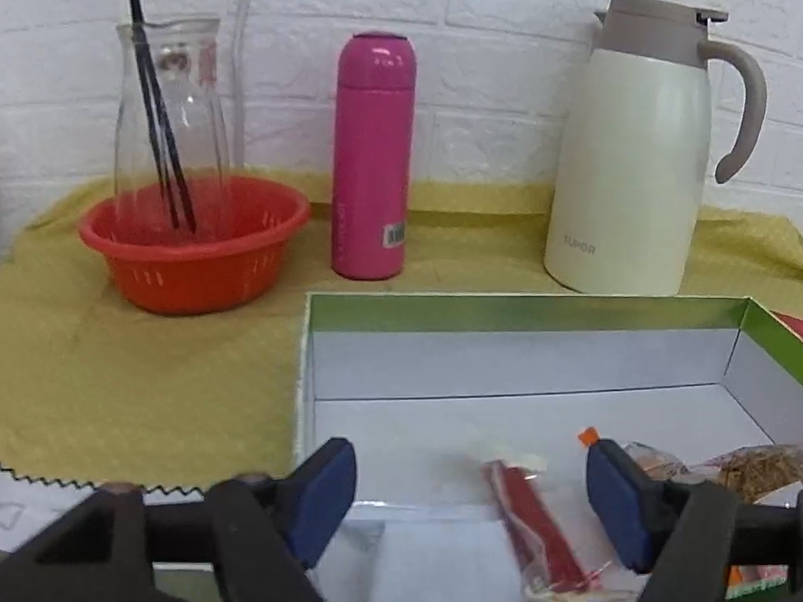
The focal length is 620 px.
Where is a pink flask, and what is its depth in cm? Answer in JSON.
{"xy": [373, 157], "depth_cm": 45.8}
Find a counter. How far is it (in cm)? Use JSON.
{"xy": [56, 346], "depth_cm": 33.7}
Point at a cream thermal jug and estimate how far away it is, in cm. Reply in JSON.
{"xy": [633, 157], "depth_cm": 47.0}
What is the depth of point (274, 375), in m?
0.353
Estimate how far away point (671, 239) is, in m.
0.504
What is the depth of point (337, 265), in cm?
49.5
